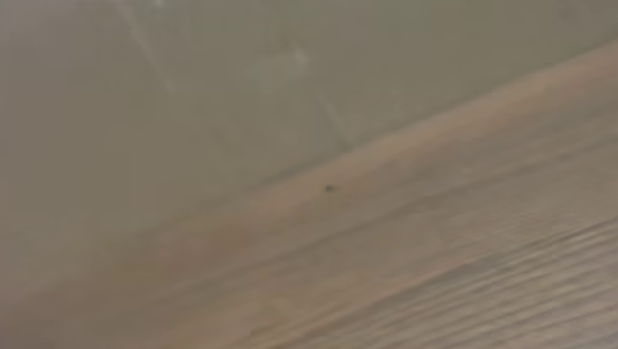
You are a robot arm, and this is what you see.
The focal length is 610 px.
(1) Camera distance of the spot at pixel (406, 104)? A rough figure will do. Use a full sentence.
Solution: Along the camera's viewing axis, the spot at pixel (406, 104) is 62 cm out.
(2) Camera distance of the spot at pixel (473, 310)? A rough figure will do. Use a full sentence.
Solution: Along the camera's viewing axis, the spot at pixel (473, 310) is 35 cm out.
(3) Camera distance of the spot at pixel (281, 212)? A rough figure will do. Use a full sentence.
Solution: Along the camera's viewing axis, the spot at pixel (281, 212) is 60 cm out.
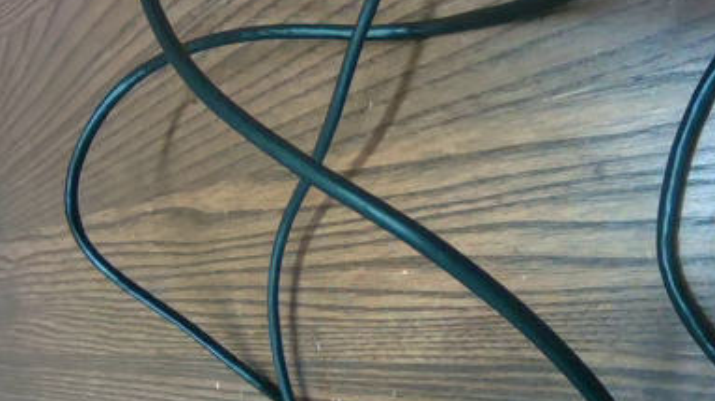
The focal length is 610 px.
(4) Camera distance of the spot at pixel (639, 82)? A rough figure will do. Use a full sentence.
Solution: Along the camera's viewing axis, the spot at pixel (639, 82) is 15 cm out.
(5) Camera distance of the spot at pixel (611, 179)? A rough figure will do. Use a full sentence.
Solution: Along the camera's viewing axis, the spot at pixel (611, 179) is 15 cm out.
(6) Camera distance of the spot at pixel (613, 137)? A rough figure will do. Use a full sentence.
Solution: Along the camera's viewing axis, the spot at pixel (613, 137) is 15 cm out.
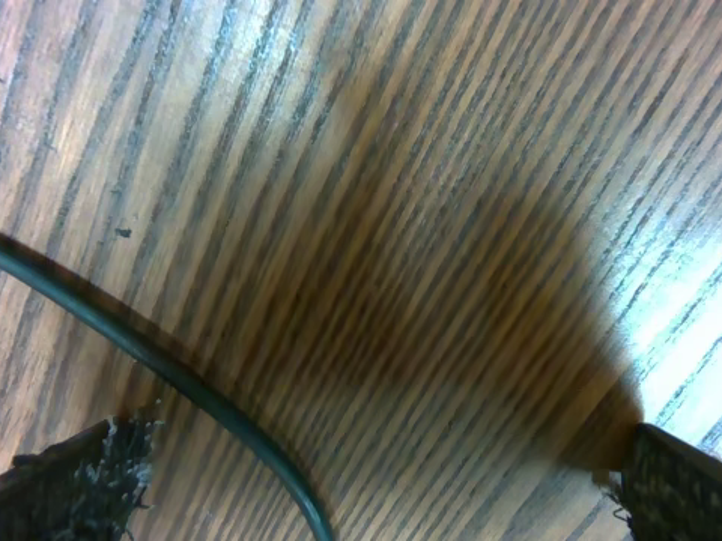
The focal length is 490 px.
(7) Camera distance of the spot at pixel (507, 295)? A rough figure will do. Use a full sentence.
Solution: Along the camera's viewing axis, the spot at pixel (507, 295) is 8 cm out.
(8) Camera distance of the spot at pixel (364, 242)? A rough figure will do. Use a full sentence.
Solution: Along the camera's viewing axis, the spot at pixel (364, 242) is 8 cm out.
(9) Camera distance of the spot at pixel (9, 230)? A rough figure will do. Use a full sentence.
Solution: Along the camera's viewing axis, the spot at pixel (9, 230) is 9 cm out.
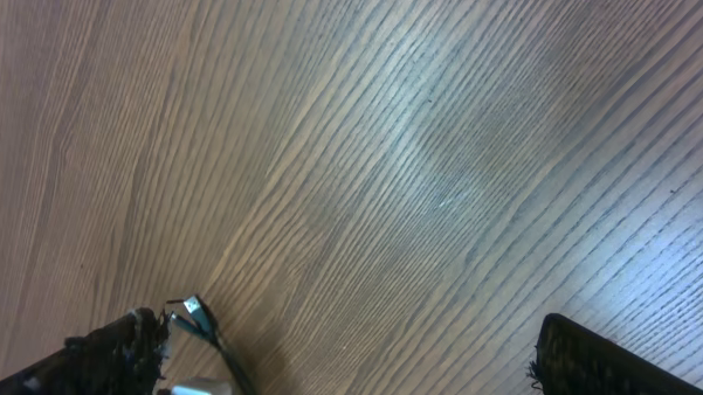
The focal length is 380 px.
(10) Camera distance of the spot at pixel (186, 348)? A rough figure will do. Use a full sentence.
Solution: Along the camera's viewing axis, the spot at pixel (186, 348) is 41 cm out.
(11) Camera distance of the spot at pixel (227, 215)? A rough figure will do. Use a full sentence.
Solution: Along the camera's viewing axis, the spot at pixel (227, 215) is 35 cm out.
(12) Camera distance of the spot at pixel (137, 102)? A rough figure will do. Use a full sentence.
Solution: Along the camera's viewing axis, the spot at pixel (137, 102) is 34 cm out.
